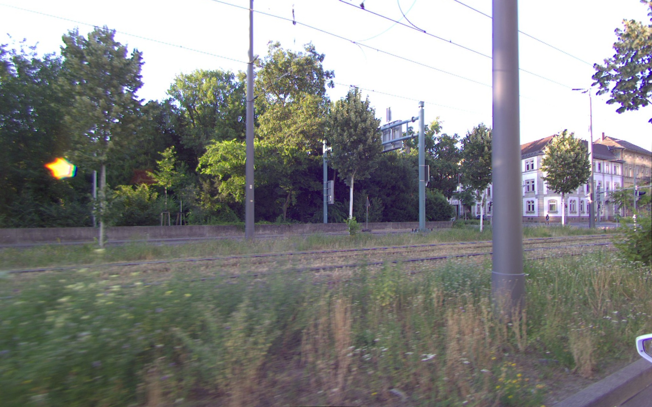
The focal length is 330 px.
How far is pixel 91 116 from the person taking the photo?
1049 centimetres

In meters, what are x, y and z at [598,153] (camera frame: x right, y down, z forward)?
(53.52, -10.04, 66.28)

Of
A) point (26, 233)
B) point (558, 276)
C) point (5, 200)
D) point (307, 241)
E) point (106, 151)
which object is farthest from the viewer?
point (5, 200)

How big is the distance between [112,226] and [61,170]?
4663mm

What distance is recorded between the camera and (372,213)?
31427 mm

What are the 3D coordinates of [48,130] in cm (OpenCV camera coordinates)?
(-1640, -428, 1957)

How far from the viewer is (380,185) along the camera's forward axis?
3365 centimetres

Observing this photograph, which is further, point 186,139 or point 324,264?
point 186,139

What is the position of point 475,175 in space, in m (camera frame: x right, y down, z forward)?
(9.51, -1.92, 21.64)

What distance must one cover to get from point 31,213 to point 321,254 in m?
19.3

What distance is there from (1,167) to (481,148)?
28597 millimetres

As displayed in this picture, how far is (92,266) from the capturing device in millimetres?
7777

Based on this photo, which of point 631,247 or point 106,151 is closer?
point 631,247

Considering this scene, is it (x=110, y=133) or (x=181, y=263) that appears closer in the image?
(x=181, y=263)

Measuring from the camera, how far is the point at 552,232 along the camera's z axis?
20487 millimetres

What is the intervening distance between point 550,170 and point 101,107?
29.0 metres

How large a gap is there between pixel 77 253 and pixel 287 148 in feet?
58.1

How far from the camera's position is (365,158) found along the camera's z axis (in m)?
15.7

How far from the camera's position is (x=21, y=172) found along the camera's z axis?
19.4m

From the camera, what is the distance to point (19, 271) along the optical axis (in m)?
7.21

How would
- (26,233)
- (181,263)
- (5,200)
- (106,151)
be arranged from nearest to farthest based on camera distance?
(181,263), (106,151), (26,233), (5,200)

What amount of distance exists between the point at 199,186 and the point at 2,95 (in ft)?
43.8

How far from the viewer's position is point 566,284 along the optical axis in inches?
214
